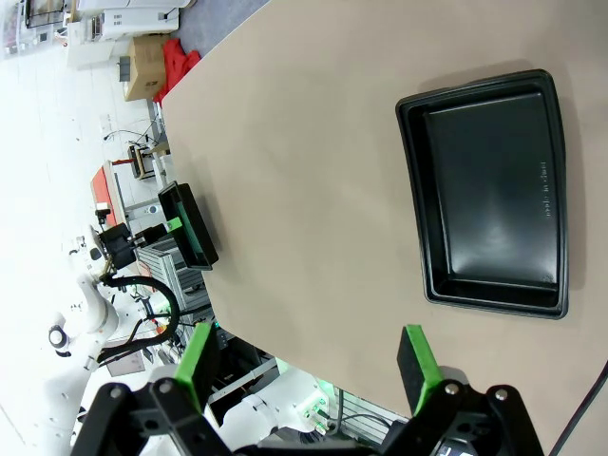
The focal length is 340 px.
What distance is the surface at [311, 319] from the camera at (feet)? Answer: 1.7
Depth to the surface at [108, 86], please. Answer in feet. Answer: 8.9
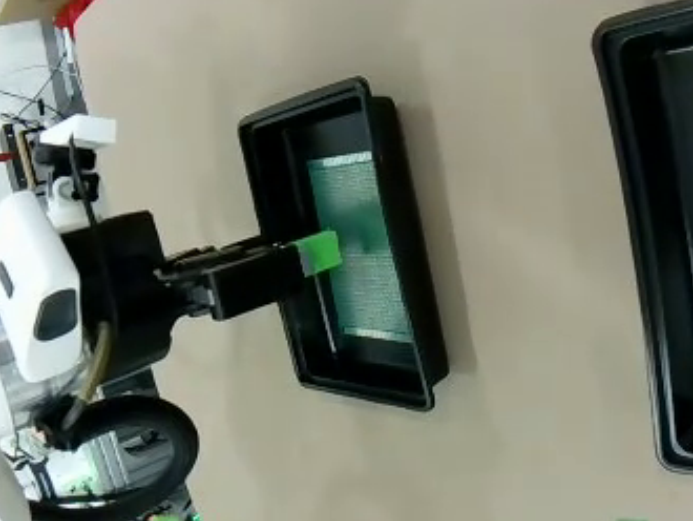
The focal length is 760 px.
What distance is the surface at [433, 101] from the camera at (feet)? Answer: 1.3
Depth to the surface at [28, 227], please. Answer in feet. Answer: 1.1
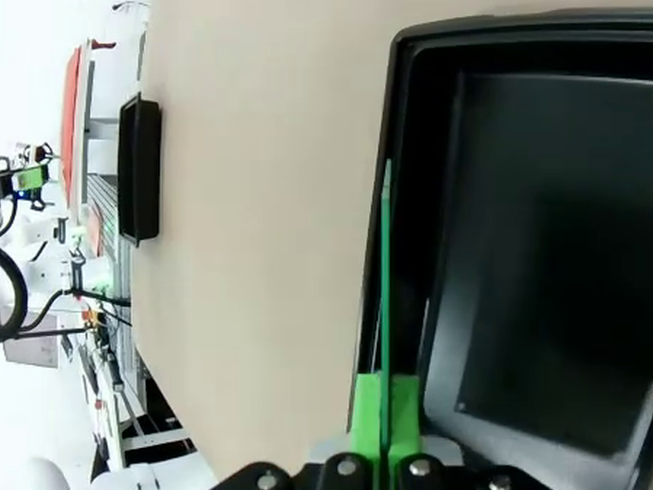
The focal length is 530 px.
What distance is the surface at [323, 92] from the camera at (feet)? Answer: 1.0
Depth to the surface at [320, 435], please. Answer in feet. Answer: 1.0
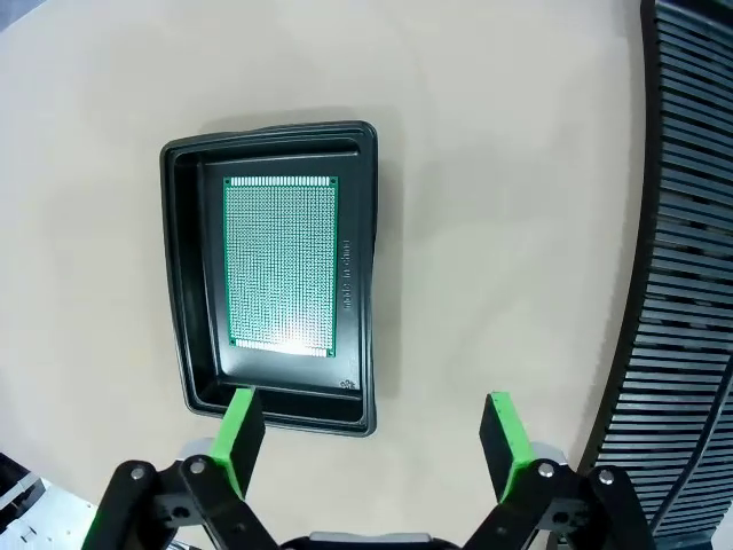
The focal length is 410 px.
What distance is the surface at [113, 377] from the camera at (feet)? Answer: 1.1
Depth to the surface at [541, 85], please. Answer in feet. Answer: 0.7
